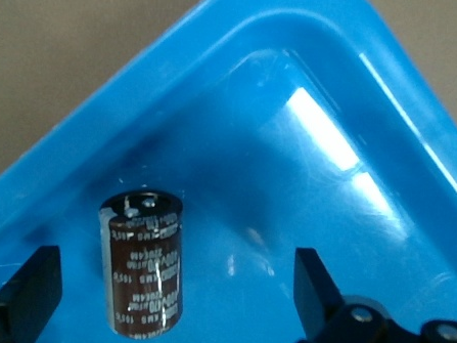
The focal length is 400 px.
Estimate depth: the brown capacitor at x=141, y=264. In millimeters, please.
It's 134 millimeters away.
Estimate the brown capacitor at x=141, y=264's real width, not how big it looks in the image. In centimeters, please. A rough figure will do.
Around 3 centimeters, I'd say.
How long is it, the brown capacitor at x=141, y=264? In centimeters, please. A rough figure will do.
It measures roughly 5 centimeters.
